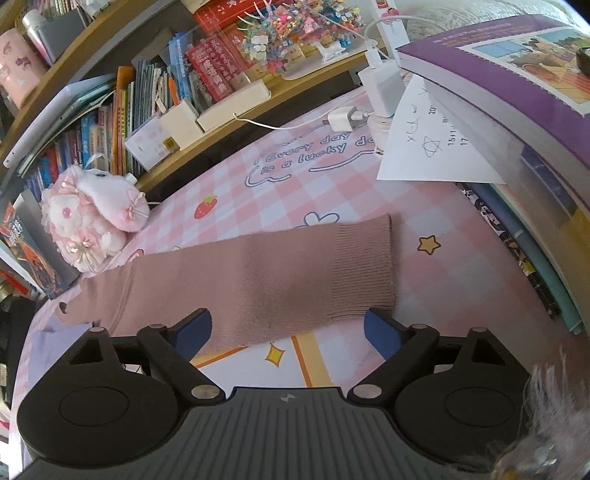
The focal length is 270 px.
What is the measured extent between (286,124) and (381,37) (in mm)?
232

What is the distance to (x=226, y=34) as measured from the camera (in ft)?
1.21

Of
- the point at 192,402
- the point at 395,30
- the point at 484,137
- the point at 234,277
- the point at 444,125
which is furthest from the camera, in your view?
the point at 395,30

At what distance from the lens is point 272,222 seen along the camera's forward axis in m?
0.26

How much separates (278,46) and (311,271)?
371 mm

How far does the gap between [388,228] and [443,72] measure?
11.7 centimetres

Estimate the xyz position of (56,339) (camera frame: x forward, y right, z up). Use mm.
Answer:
(337, -401, -163)

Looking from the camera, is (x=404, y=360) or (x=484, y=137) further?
(x=484, y=137)

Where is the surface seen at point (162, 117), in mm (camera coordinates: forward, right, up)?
(399, -209, 219)

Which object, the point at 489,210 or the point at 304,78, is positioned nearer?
the point at 489,210

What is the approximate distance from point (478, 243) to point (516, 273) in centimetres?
3.3

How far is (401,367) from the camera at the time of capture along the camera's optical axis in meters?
0.06

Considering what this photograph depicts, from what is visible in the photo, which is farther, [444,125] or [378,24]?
[378,24]

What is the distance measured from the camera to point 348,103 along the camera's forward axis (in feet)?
1.07

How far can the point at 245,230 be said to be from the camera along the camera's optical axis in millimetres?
272

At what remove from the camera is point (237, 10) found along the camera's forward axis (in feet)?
1.09

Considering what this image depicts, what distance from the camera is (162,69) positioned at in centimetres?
37.2

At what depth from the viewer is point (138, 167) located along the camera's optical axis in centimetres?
46.1

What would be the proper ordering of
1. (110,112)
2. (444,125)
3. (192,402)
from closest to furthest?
(192,402) < (444,125) < (110,112)

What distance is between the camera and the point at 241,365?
0.18 m

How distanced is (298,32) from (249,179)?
0.26 meters

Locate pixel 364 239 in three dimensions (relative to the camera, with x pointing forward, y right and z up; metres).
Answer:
(0.190, 0.056, 0.004)

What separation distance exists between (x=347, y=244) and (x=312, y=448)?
0.17 m
